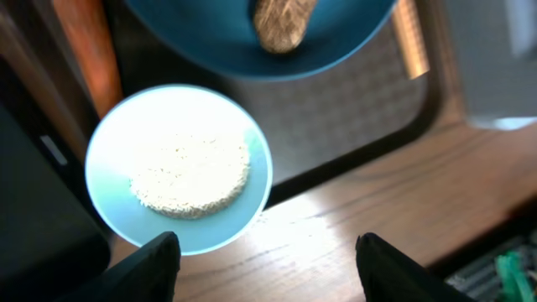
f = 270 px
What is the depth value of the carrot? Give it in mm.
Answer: In camera coordinates, the carrot has a depth of 175 mm.
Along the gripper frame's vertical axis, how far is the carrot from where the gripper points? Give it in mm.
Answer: The up/down move of the end effector in its own frame that lines it up with the carrot is 54 mm up.
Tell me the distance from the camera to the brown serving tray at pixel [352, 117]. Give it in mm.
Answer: The z-distance from the camera to the brown serving tray is 246 mm.
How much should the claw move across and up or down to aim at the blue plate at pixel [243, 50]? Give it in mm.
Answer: To aim the arm at the blue plate, jog it 20 mm left and 50 mm up.
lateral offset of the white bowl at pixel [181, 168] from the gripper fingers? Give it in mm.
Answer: The lateral move that lines the hand up with the white bowl is 70 mm left.
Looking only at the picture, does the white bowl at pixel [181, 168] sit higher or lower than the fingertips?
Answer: The white bowl at pixel [181, 168] is higher in the picture.
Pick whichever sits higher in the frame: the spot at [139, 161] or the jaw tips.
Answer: The spot at [139, 161] is higher in the frame.
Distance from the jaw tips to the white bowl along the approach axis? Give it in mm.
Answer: The axial distance from the jaws to the white bowl is 116 mm.
